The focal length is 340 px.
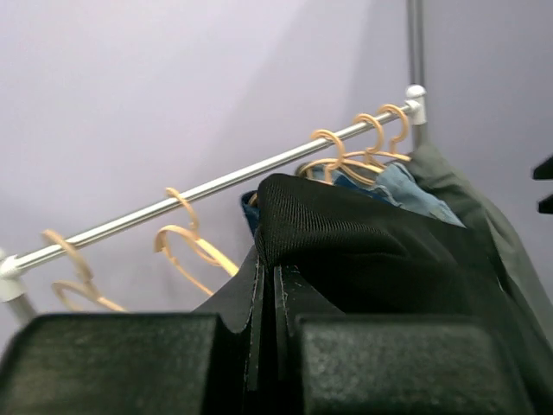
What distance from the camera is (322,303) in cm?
8.4

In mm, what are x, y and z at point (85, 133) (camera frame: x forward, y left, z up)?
(609, 350, 141)

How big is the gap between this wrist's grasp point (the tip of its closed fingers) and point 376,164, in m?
0.49

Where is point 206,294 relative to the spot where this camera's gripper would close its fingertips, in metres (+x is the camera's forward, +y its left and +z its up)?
(0.688, 0.174, -0.189)

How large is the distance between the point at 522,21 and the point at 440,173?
376 millimetres

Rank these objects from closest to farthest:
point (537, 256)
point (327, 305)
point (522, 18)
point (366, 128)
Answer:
1. point (327, 305)
2. point (366, 128)
3. point (522, 18)
4. point (537, 256)

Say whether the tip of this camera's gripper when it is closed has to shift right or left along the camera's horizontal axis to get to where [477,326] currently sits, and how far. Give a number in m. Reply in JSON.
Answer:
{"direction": "right", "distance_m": 0.022}

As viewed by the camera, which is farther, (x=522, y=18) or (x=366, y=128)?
(x=522, y=18)

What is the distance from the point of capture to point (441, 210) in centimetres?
49.3

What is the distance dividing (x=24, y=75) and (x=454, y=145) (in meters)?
0.93

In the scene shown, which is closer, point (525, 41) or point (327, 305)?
point (327, 305)

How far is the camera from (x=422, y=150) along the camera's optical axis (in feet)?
1.76

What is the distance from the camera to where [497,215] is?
494 millimetres

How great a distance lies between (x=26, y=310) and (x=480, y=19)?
0.94 m

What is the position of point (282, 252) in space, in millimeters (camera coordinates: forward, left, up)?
(116, -2, -15)

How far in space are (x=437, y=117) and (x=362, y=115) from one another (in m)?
0.45

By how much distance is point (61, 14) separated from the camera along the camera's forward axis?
538 millimetres

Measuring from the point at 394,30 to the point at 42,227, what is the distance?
0.89 meters

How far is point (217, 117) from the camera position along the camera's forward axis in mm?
701

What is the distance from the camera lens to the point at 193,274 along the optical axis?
0.80 meters

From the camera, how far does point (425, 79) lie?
862 mm

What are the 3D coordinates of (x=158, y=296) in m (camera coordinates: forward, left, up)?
(0.781, 0.278, -0.201)

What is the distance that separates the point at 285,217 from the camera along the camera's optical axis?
12.7 cm

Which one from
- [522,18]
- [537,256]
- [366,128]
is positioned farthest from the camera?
[537,256]

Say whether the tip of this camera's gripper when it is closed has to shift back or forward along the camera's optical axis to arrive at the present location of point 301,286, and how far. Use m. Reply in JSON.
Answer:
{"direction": "back", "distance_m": 0.053}

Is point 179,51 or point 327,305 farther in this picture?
point 179,51

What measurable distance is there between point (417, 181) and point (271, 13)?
1.463ft
